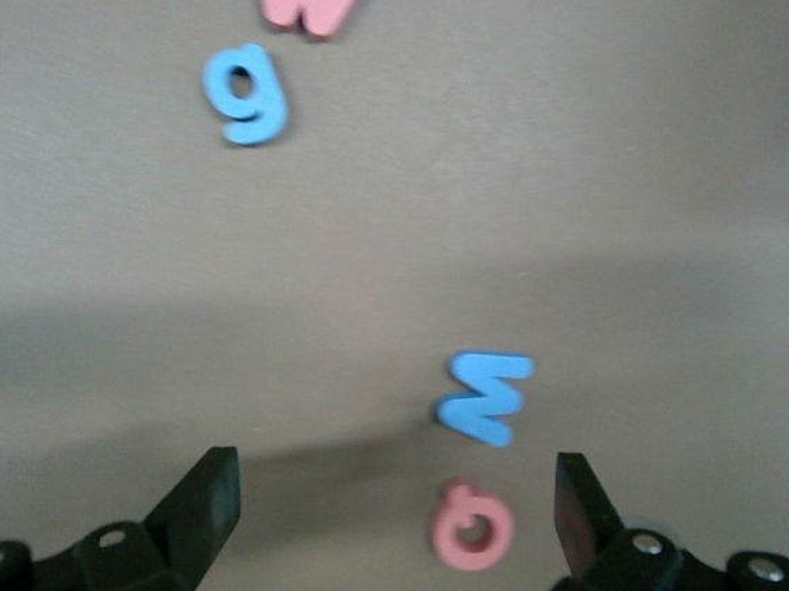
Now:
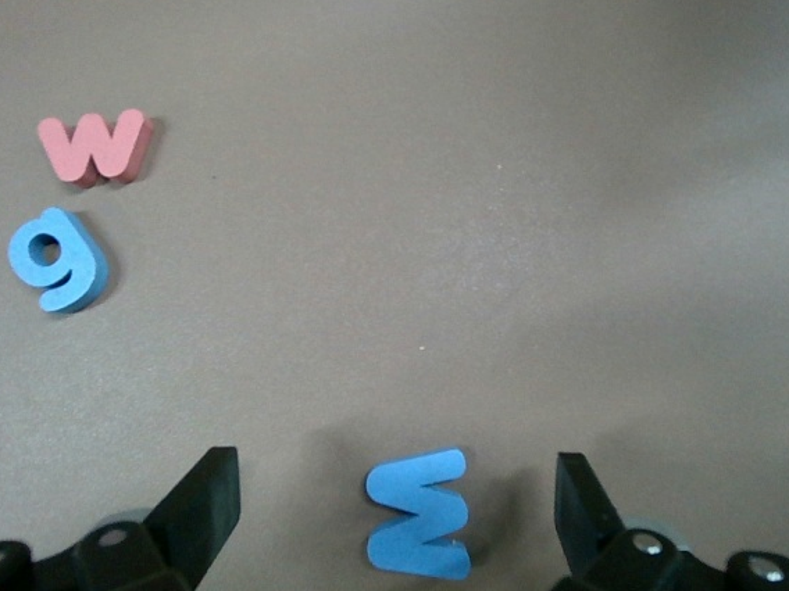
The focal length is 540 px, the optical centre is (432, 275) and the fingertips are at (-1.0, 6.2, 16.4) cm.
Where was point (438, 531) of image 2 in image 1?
[496, 411]
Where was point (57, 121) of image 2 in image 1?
out of view
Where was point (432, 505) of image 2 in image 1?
[497, 392]
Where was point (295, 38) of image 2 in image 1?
out of view
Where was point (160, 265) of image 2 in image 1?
[332, 131]
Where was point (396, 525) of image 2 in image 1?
[466, 398]
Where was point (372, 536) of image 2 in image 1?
[446, 402]
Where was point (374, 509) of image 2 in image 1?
[453, 382]
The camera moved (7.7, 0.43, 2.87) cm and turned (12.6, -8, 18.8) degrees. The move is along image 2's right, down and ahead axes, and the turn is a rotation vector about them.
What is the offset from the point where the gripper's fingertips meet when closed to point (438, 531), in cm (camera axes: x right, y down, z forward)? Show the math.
In image 1: (496, 411)
Lens distortion: small
Corrected for the turn = (496, 411) rotated by (-12.6, 8, -18.8) degrees = (648, 507)
Parallax in x = 648 - 438 = 210 px
Pixels from centre = 648 - 432 = 216 px
Depth = (focal length * move right - pixels from centre * move ahead) / parallax = (540 * 7.7 - 216 * 2.87) / 210 = (4158 - 619.92) / 210 = 3538.08 / 210 = 16.8 cm
Right of the camera = (x - centre x) * depth / focal length = (438 - 432) * 16.8 / 540 = 0.2 cm
Down from the camera = (y - centre y) * depth / focal length = (531 - 275) * 16.8 / 540 = 8.0 cm
Offset = (right, down, depth) - fingertips = (0.2, 8.0, 16.8) - (-1.0, 6.2, 16.4) = (1.2, 1.8, 0.4) cm
If I closed now, would that point be between the fingertips? no
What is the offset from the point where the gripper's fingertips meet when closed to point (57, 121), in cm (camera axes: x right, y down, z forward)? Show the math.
In image 1: out of view, so can't triangulate
Depth ~ 18.6 cm
Right of the camera ~ -13.1 cm
Down from the camera ~ -5.4 cm
Offset = (right, down, depth) - fingertips = (-13.1, -5.4, 18.6) - (-1.0, 6.2, 16.4) = (-12.1, -11.6, 2.2) cm
If I closed now, would that point be between the fingertips? no
